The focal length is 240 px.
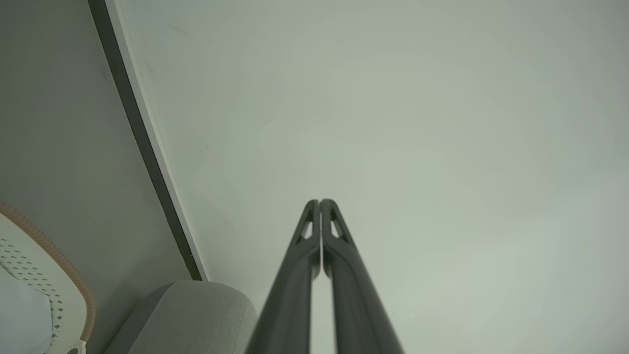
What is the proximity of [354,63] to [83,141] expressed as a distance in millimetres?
628

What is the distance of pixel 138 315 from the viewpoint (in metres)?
0.609

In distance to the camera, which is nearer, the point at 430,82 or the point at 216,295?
the point at 430,82

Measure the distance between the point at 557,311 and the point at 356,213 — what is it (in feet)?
3.492

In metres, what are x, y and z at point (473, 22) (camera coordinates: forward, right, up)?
(0.500, 0.345, 0.357)

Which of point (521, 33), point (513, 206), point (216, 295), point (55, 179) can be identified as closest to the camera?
point (55, 179)

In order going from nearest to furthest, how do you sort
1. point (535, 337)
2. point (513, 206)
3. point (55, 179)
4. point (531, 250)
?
point (55, 179) < point (513, 206) < point (531, 250) < point (535, 337)

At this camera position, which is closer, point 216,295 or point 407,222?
point 216,295

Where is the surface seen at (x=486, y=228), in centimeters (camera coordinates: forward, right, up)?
(77.9, 56.9, -13.6)

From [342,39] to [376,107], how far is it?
0.174 metres

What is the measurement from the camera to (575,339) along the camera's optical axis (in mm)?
1097

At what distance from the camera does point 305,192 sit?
73.1 centimetres

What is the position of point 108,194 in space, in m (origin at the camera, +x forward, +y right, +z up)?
(0.571, -0.503, -0.017)

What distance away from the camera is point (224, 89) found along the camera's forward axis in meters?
0.585

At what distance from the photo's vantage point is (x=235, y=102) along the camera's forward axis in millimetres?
602

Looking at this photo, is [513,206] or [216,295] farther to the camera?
[513,206]

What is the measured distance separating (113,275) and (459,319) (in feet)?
4.211

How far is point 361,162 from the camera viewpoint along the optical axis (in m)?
0.676

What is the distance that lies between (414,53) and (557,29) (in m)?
0.317

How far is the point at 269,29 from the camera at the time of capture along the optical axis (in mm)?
519

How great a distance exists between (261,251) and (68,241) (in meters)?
0.518

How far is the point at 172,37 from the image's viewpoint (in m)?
0.530

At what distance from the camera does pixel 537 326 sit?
104.2 cm
